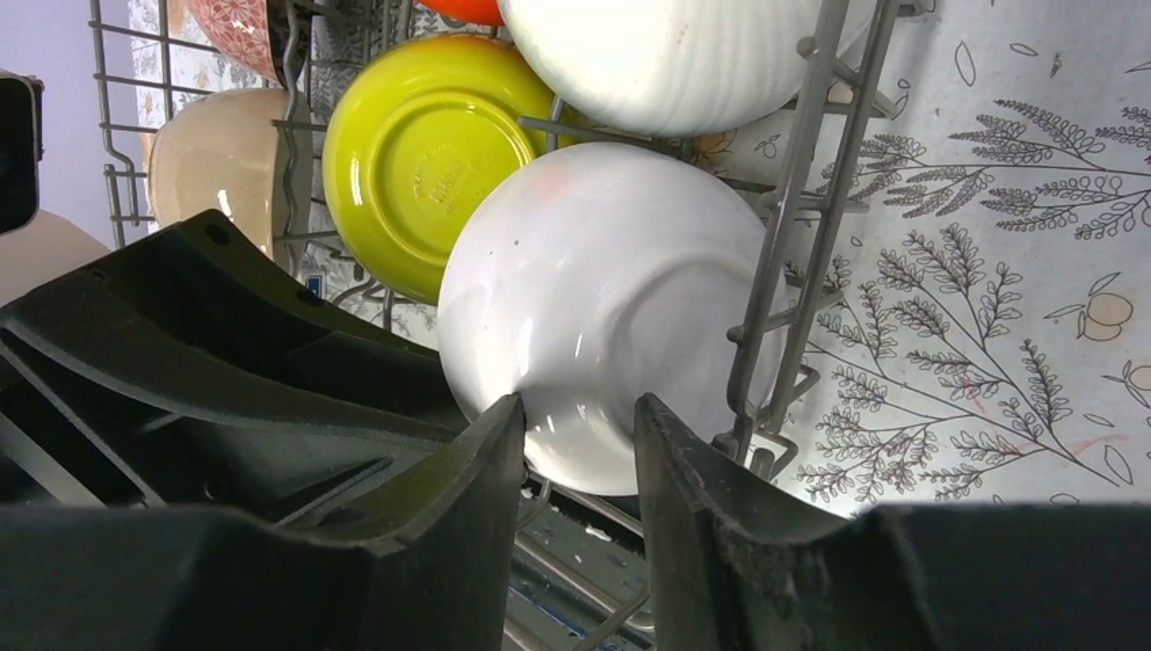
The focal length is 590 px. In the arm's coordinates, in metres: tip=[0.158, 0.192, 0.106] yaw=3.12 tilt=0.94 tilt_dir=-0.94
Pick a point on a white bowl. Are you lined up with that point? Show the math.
White bowl: at (597, 277)
Going straight down, the gripper lands at: (594, 398)
Gap right in the image ≈ -0.003 m
Gap up in the image ≈ 0.031 m
Image right, in the arm's axes = (cos(yaw), sin(yaw)) = (cos(3.12), sin(3.12)) = (-1.000, 0.022)
Image up, in the arm's axes = (-sin(yaw), cos(yaw)) = (-0.022, -1.000)
Move = gap right × image right + gap up × image up = -0.003 × (-1.000, 0.022) + 0.031 × (-0.022, -1.000) = (0.002, -0.031) m
Goal = tip + move = (0.158, 0.192) + (0.002, -0.031) = (0.160, 0.161) m
Distance to move = √(0.002² + (-0.031)²) = 0.031 m
Lined up (within 0.02 m)? 0.031 ≥ 0.02, so no
